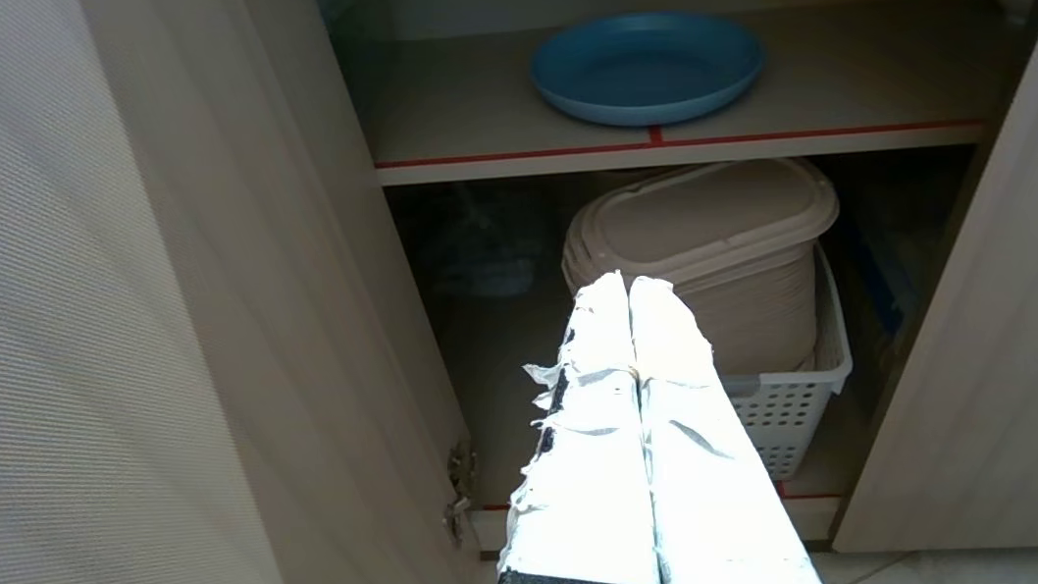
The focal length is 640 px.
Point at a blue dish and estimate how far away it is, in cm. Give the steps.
Pixel: (645, 69)
Endpoints: (532, 78), (762, 59)
Apparent size = √((762 - 532)² + (78 - 59)²) = 231 px
True size ≈ 19.6 cm
Distance from the camera = focal length · true size / apparent size = 640 · 19.6 / 231 = 54.3 cm
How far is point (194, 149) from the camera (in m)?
0.289
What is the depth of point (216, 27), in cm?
30.3
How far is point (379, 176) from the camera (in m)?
0.506
